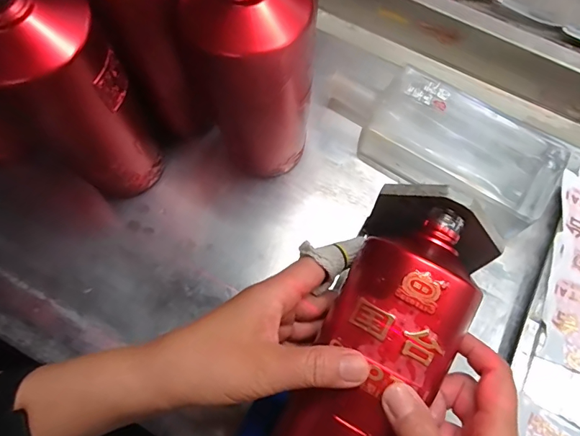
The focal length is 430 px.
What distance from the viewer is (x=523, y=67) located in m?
0.45

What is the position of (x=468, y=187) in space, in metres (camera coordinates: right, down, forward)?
(0.160, -0.028, 0.376)

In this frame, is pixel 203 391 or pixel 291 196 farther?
pixel 291 196

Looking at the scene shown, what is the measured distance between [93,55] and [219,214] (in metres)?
0.17

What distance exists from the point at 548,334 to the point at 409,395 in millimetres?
204

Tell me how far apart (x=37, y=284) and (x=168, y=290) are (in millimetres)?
115

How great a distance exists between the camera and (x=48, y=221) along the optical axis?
425 millimetres

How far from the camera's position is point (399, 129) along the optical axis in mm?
392

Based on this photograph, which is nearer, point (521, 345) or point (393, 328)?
point (393, 328)

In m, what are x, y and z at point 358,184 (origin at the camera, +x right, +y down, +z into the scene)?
(0.070, -0.034, 0.433)

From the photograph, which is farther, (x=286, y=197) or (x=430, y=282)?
(x=286, y=197)

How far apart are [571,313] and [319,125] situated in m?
0.30

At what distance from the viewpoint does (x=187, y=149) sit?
45.0 centimetres

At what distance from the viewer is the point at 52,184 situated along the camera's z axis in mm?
437

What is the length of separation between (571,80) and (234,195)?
0.37 m

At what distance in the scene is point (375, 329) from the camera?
0.25 metres

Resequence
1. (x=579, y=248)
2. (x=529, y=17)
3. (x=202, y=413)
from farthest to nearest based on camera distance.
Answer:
(x=529, y=17) > (x=579, y=248) > (x=202, y=413)

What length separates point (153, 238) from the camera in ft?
1.35

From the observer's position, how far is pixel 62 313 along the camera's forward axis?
38.5 cm

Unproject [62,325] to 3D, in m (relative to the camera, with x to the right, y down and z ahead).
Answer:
(-0.192, 0.091, 0.381)

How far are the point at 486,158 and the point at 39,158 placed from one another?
0.43 meters

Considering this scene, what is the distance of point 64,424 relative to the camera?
0.806 feet

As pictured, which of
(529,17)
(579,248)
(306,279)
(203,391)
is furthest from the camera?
(529,17)
